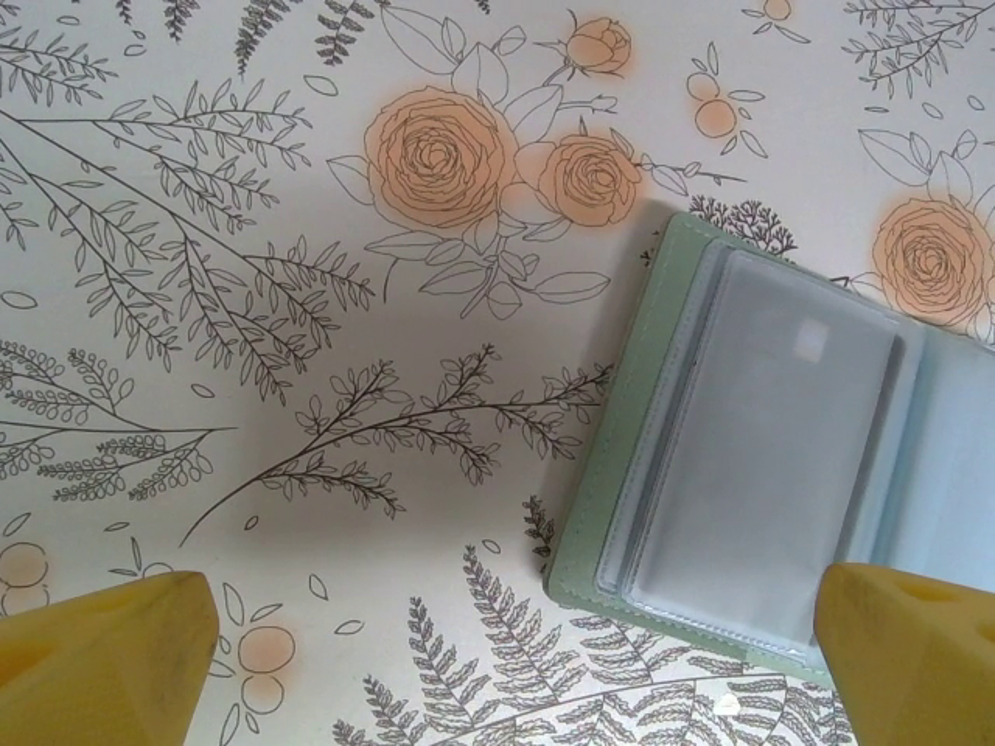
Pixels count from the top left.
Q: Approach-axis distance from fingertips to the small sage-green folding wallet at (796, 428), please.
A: Estimated 6.4 centimeters.
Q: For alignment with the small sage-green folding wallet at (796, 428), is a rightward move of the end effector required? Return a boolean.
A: true
